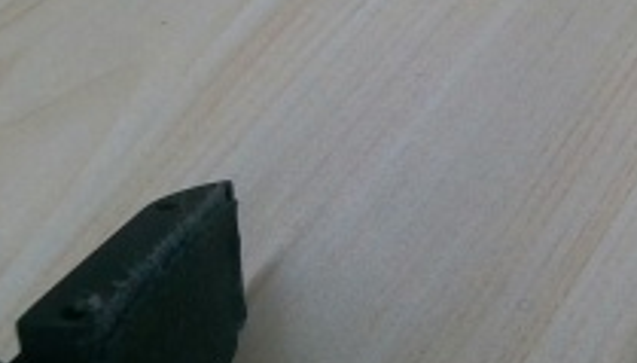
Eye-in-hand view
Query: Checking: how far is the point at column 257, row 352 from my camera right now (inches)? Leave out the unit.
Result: 4.1
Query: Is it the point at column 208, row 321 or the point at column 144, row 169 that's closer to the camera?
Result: point at column 208, row 321
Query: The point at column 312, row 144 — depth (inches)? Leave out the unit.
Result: 4.7
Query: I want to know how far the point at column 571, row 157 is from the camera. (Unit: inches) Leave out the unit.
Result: 4.3
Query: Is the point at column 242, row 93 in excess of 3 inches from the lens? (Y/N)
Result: Y.
